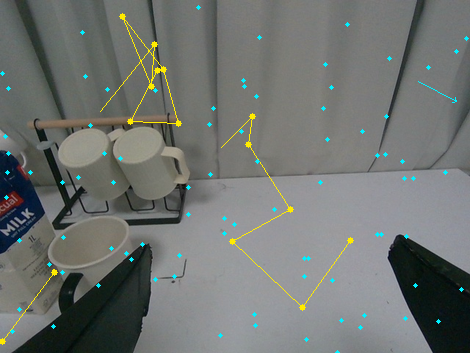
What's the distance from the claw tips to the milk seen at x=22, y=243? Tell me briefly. Roughly 35.0 cm.
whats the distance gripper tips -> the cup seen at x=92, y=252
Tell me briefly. The fingertips are 38.9 cm from the cup seen at x=92, y=252.
